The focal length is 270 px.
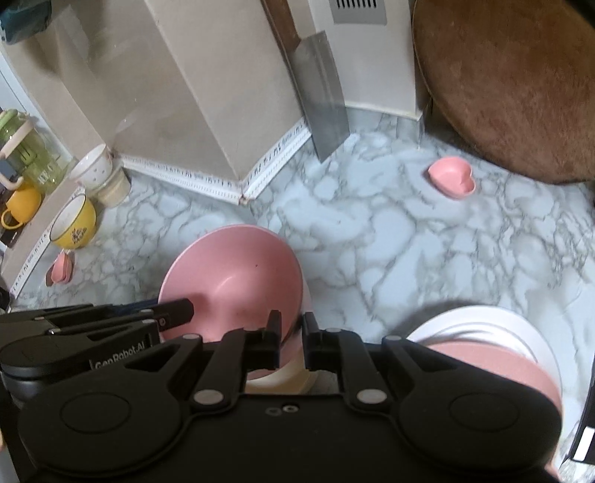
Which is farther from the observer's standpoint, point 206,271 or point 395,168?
point 395,168

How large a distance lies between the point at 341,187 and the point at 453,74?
234mm

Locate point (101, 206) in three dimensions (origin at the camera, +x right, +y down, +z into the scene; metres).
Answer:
(-0.458, -0.111, 0.551)

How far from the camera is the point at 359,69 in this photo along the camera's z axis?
347 millimetres

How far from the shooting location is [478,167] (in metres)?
0.35

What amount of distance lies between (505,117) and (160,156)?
1.741 ft

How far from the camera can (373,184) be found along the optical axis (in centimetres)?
37.5

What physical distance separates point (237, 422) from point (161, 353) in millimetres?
44

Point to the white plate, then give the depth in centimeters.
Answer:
(495, 327), 20.8 centimeters

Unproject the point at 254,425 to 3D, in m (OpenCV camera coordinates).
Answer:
(-0.007, 0.036, 0.049)

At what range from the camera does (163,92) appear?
245 millimetres

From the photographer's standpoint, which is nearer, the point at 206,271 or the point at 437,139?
the point at 206,271

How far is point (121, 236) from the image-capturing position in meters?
0.47

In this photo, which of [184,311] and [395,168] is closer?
[184,311]

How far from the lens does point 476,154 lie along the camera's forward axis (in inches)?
14.17

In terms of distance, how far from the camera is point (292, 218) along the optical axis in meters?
0.38

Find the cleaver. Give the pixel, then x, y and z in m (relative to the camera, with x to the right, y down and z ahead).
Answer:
(322, 97), at (0.046, -0.229, 0.361)

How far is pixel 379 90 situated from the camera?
1.186 feet

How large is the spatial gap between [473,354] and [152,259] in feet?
1.47
